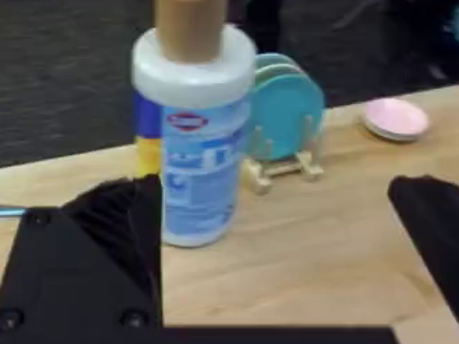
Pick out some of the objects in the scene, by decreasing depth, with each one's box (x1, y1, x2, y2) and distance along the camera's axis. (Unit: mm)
pink bowl: [363, 98, 428, 137], 682 mm
teal toy plate: [248, 72, 326, 161], 589 mm

